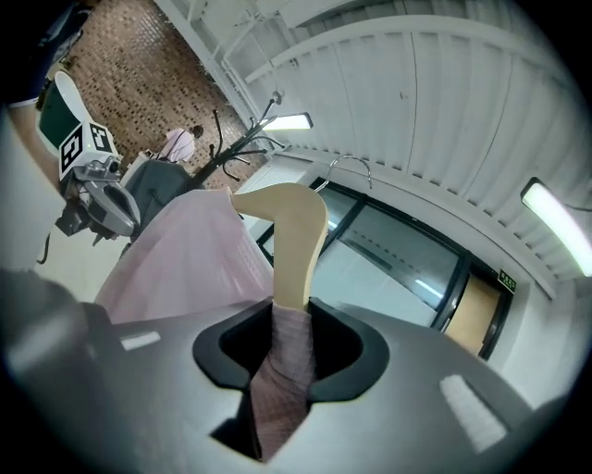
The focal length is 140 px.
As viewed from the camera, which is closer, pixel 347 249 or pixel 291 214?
pixel 291 214

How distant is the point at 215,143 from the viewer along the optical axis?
218.6 cm

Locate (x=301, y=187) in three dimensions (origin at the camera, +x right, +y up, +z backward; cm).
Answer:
(0.5, 4.0, -12.2)

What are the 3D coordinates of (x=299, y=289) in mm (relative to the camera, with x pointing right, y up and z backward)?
(2, -39, -91)

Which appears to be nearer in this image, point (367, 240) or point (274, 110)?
point (367, 240)

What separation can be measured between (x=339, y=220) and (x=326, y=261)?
2.167 feet

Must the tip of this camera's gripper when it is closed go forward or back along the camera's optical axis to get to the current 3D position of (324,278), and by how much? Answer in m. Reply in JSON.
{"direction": "forward", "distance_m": 1.569}

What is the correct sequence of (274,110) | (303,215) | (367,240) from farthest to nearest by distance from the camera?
(274,110) > (367,240) > (303,215)

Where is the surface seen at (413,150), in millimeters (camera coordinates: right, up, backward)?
(1268, 883, -1104)

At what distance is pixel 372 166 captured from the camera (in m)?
1.66

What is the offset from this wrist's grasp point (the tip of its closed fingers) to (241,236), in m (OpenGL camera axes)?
(-0.045, 0.049, -0.023)

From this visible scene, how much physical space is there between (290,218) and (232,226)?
0.208ft

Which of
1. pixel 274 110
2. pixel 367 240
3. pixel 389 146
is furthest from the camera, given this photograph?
pixel 274 110

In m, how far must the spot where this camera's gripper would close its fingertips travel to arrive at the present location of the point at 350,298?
1.64

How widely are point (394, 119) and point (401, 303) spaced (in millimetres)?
1924

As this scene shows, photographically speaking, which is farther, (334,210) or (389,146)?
(334,210)

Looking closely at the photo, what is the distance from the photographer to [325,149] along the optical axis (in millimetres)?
2155

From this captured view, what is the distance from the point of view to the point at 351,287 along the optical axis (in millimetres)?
1494

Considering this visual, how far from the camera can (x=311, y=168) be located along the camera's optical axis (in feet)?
7.51

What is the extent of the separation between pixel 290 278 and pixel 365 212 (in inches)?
84.70

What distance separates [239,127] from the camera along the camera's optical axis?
228.8 centimetres

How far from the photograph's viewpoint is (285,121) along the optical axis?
5.153 ft

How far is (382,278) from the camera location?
1.41 m

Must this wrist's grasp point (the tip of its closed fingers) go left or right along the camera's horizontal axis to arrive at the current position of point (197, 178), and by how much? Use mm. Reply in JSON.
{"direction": "left", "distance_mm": 438}

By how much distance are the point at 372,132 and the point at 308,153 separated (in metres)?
1.30

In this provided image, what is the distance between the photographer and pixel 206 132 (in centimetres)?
197.4

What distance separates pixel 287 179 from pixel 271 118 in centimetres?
183.6
